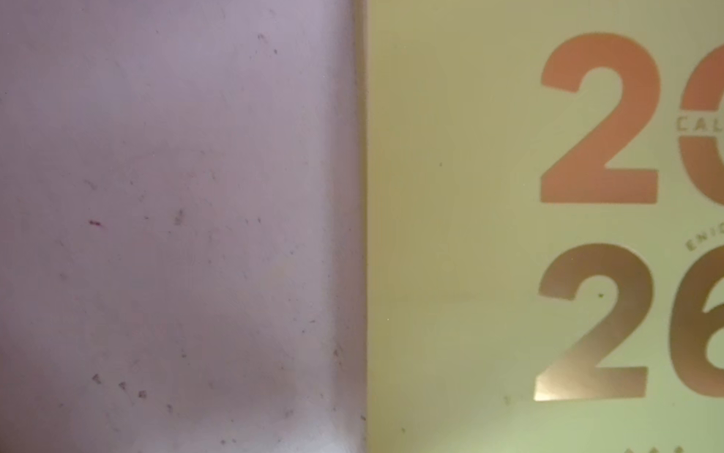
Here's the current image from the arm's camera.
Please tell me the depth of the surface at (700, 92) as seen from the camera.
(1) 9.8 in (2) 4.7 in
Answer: (2) 4.7 in
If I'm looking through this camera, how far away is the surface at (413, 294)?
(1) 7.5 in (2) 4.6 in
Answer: (2) 4.6 in
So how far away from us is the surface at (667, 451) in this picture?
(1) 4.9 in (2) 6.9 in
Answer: (1) 4.9 in
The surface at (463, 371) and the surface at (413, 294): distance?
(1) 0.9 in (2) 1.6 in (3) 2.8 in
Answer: (1) 0.9 in
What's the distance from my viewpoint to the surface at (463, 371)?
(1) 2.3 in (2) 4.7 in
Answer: (2) 4.7 in
